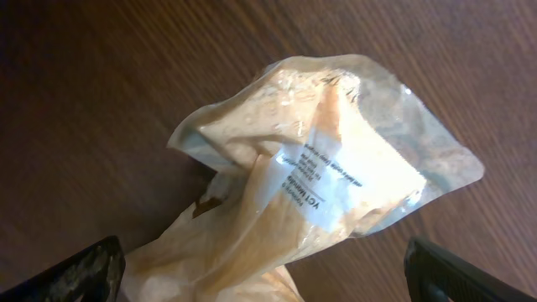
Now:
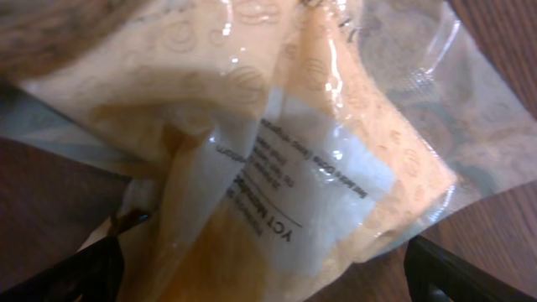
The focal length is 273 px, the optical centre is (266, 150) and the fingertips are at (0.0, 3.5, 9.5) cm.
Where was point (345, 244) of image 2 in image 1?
[349, 214]
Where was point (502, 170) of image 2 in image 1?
[452, 176]
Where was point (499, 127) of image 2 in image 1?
[444, 150]
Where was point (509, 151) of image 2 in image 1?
[454, 164]
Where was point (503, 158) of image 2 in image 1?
[451, 169]
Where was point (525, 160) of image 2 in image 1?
[465, 170]
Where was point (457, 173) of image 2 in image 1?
[426, 177]
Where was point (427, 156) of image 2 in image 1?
[402, 166]
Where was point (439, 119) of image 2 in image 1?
[408, 144]
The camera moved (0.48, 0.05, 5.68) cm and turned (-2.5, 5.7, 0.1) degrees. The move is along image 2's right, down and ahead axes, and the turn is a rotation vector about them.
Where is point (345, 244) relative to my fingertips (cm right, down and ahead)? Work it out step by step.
Match in image 1: (349, 214)
Lens distortion: small
Corrected for the turn = (349, 214) rotated by (2.5, -5.7, -0.1) degrees = (320, 200)
Parallax in y = 200 - 244 = -44 px
Pixels from centre = 200 - 150 = 50 px
Depth = (focal length · move down - pixels from centre · move ahead) / parallax = (273 · 0.05 - 50 · 5.68) / (-44) = (13.65 - 284) / (-44) = -270.35 / (-44) = 6.1 cm
Right of the camera = (x - centre x) · depth / focal length = (345 - 266) · 6.1 / 273 = 1.8 cm
Down from the camera = (y - centre y) · depth / focal length = (244 - 150) · 6.1 / 273 = 2.1 cm
Offset = (right, down, depth) - fingertips = (1.8, 2.1, 6.1) - (0.0, 3.5, 9.5) = (1.8, -1.4, -3.4) cm
Between the fingers? no
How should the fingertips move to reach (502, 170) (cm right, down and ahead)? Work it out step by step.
Match in image 1: (452, 176)
Lens distortion: small
Corrected for the turn = (452, 176) rotated by (2.5, -5.7, -0.1) degrees = (414, 163)
Parallax in x = 414 - 502 = -88 px
Pixels from centre = 414 - 266 = 148 px
Depth = (focal length · move right - pixels from centre · move ahead) / parallax = (273 · 0.48 - 148 · 5.68) / (-88) = (131.04 - 840.64) / (-88) = -709.6 / (-88) = 8.1 cm
Right of the camera = (x - centre x) · depth / focal length = (502 - 266) · 8.1 / 273 = 7.0 cm
Down from the camera = (y - centre y) · depth / focal length = (170 - 150) · 8.1 / 273 = 0.6 cm
Offset = (right, down, depth) - fingertips = (7.0, 0.6, 8.1) - (0.0, 3.5, 9.5) = (7.0, -2.9, -1.4) cm
Between the fingers? no
